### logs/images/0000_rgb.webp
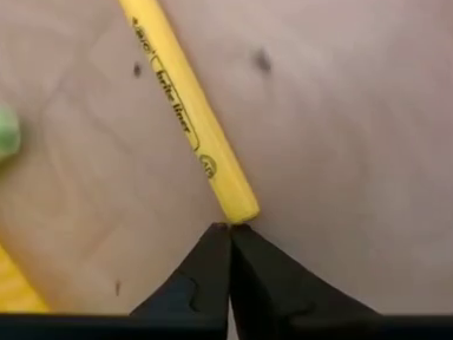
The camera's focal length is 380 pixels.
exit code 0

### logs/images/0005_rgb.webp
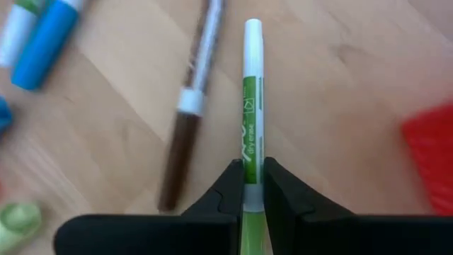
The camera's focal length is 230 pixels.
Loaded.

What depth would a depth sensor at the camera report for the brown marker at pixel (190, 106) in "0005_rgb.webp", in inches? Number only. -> 4.4
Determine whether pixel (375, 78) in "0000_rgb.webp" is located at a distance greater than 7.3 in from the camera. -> Nope
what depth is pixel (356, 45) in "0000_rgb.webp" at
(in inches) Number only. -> 4.0
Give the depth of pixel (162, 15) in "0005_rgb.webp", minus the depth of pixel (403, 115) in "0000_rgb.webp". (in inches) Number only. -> 0.8
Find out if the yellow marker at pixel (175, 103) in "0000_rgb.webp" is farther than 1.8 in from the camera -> Yep
